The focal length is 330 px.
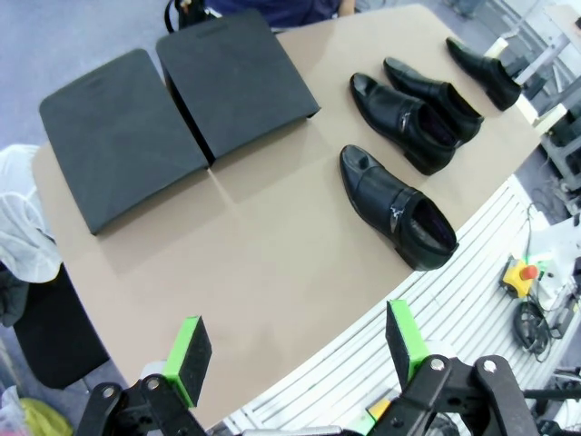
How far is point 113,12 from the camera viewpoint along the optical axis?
5.724 feet

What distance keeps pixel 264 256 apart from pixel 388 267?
22.1 centimetres

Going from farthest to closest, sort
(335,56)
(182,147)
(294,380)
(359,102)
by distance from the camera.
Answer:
(335,56)
(359,102)
(294,380)
(182,147)

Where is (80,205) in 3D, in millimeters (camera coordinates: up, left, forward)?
(28, 323, 425)

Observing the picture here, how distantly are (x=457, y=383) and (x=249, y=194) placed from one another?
1.636ft

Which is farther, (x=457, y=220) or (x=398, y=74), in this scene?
(x=398, y=74)

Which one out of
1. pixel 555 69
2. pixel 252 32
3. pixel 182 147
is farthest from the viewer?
pixel 555 69

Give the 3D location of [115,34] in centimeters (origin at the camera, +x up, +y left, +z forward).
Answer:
(123.4, 116.6, 167.9)

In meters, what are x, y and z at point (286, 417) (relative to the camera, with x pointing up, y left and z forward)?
(-0.384, 0.016, 0.581)

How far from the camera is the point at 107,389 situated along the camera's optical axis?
89 millimetres

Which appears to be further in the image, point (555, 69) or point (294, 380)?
point (555, 69)

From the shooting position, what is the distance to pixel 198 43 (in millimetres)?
504

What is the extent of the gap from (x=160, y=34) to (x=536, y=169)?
279.3 cm

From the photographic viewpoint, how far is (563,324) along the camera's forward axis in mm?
725

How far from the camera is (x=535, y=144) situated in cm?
78.1

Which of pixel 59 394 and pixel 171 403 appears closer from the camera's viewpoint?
pixel 171 403

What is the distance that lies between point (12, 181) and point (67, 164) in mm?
438

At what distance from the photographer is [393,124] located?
1.999 feet

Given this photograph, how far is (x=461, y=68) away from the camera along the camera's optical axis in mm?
798

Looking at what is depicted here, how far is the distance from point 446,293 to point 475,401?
719 mm

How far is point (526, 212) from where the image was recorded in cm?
86.0

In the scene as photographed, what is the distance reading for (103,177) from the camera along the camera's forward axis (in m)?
0.439

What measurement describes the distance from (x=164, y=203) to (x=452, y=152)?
52.9cm
